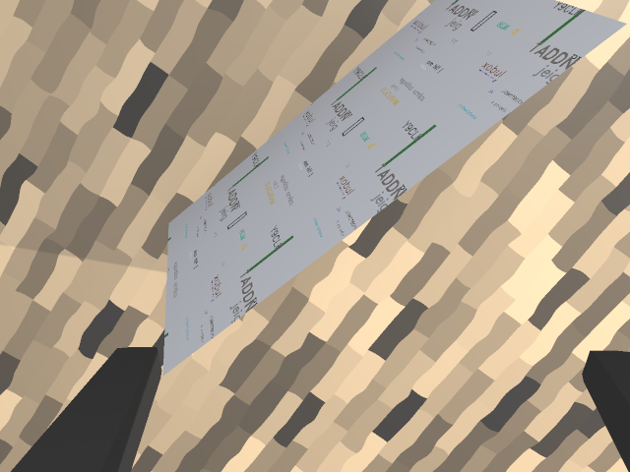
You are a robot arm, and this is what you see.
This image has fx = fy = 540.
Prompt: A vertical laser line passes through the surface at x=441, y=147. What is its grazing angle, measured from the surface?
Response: 23°

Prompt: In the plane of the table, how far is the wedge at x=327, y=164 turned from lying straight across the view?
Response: 39°

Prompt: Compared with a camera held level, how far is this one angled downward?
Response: 74°

